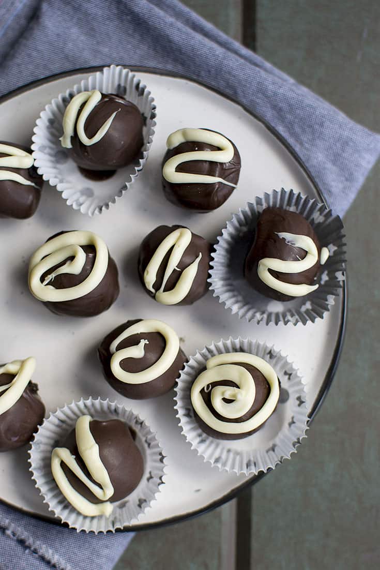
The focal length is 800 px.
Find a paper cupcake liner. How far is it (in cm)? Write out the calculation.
Pixel: (61, 159)
Edge pixels: (64, 199), (126, 69)
Span in pixels = √((126 - 64)² + (199 - 69)²) = 144 px
Actual span ≈ 5.2 cm
Depth = focal length × actual span / span in pixels = 800 × 5.2 / 144 = 28.9 cm
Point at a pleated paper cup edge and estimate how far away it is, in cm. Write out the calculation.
Pixel: (233, 236)
Edge pixels: (253, 320), (294, 191)
Span in pixels = √((294 - 253)² + (320 - 191)²) = 135 px
Actual span ≈ 4.8 cm
Depth = focal length × actual span / span in pixels = 800 × 4.8 / 135 = 28.4 cm
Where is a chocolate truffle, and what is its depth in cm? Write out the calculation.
Pixel: (96, 464)
Edge pixels: (79, 511), (114, 420)
Span in pixels = √((114 - 79)² + (511 - 420)²) = 97 px
Actual span ≈ 3.3 cm
Depth = focal length × actual span / span in pixels = 800 × 3.3 / 97 = 27.2 cm
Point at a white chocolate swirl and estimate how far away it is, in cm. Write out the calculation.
Pixel: (92, 468)
Edge pixels: (77, 419), (93, 515)
Span in pixels = √((93 - 77)² + (515 - 419)²) = 97 px
Actual span ≈ 3.3 cm
Depth = focal length × actual span / span in pixels = 800 × 3.3 / 97 = 27.2 cm
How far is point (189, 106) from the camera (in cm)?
29.6
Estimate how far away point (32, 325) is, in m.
0.287
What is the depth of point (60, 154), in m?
0.290
